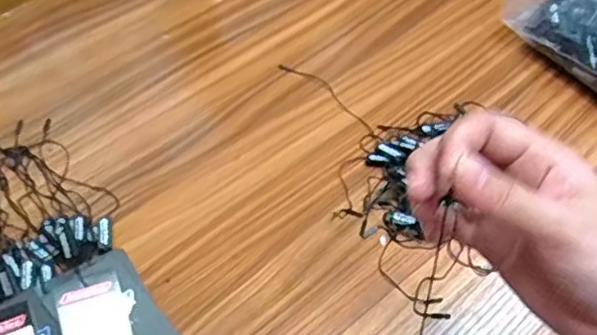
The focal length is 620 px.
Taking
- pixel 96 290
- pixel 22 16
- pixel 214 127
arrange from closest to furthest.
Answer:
pixel 96 290
pixel 214 127
pixel 22 16

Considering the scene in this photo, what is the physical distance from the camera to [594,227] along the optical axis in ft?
0.773

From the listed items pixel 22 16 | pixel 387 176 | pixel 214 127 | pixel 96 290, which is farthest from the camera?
pixel 22 16

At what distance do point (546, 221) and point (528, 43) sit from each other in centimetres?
35.4

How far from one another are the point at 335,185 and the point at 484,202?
24.4cm

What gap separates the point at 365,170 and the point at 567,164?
0.789ft

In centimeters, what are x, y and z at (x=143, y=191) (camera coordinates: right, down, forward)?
(-11.7, 1.9, 49.7)

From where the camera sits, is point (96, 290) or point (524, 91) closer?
point (96, 290)

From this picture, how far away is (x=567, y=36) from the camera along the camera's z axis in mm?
507

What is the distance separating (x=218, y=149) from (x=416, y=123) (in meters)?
0.164

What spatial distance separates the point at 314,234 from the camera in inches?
18.13

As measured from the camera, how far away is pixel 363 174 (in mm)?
484

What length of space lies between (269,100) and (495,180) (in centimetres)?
31.9

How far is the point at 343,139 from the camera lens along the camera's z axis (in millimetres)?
510

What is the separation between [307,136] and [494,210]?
11.23 inches

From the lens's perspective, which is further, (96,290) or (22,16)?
(22,16)

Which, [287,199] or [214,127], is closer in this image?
[287,199]

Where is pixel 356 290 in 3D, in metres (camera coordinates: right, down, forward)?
(0.042, 0.087, 0.432)

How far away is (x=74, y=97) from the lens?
1.837 ft

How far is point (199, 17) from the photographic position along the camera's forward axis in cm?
60.4

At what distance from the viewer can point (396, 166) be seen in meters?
0.477

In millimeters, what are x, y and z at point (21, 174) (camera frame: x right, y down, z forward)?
(-212, 6, 512)

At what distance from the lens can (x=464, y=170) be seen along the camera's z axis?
0.802 ft
